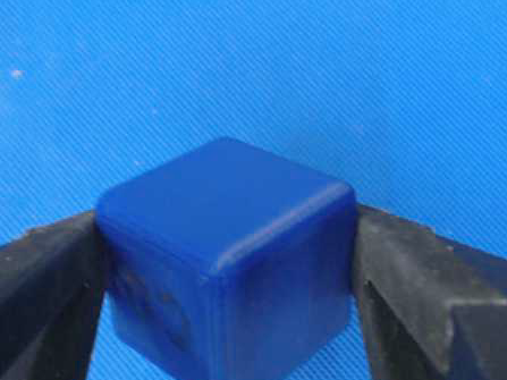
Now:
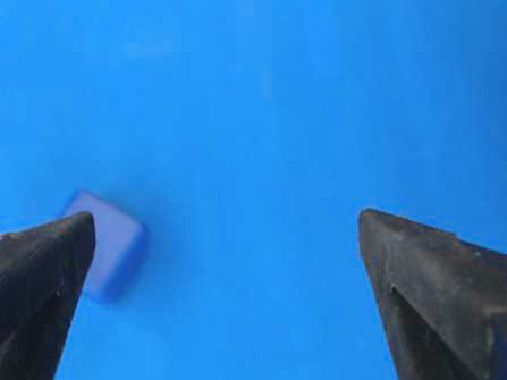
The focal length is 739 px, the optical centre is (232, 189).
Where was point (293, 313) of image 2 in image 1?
out of view
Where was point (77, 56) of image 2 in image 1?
[232, 9]
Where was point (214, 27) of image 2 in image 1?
out of view
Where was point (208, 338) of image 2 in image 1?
out of view
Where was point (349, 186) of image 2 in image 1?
out of view
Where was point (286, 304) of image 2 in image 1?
out of view
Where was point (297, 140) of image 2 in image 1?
out of view
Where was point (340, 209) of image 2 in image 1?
out of view
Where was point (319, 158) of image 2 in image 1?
out of view
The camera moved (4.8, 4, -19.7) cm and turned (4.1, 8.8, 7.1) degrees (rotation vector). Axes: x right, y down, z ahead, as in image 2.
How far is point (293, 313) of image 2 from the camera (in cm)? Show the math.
In image 1: out of view, so can't triangulate
Depth ≈ 38.7 cm
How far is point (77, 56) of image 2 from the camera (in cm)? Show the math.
In image 1: (232, 9)
Lens distortion: small
Corrected for the turn = (232, 9) rotated by (-4.1, -8.8, -7.1) degrees = (100, 70)
Shift in x = 100 - 77 = 23 px
Pixels from centre = 100 - 232 = -132 px
Depth = (focal length · move right - pixels from centre · move ahead) / shift = (739 · 4.8 - (-132) · (-19.7)) / 23 = (3547.2 - 2600.4) / 23 = 946.8 / 23 = 41.2 cm
